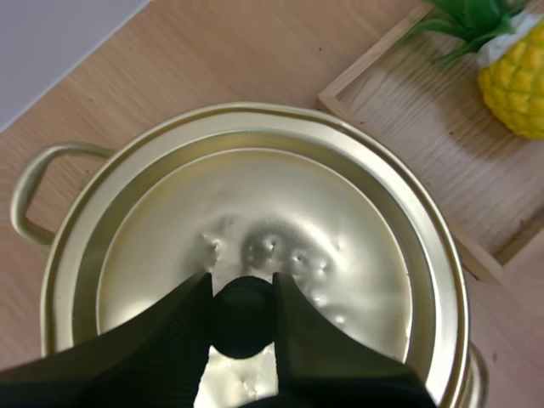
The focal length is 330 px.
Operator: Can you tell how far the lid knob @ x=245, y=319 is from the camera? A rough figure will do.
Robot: approximately 11 centimetres
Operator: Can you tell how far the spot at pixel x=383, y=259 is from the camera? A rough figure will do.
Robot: approximately 14 centimetres
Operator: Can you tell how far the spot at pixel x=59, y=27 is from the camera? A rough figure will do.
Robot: approximately 25 centimetres
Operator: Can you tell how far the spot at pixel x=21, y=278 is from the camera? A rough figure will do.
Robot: approximately 23 centimetres
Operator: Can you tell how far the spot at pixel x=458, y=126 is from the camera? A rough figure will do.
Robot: approximately 22 centimetres
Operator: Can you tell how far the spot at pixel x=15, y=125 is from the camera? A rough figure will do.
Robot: approximately 24 centimetres
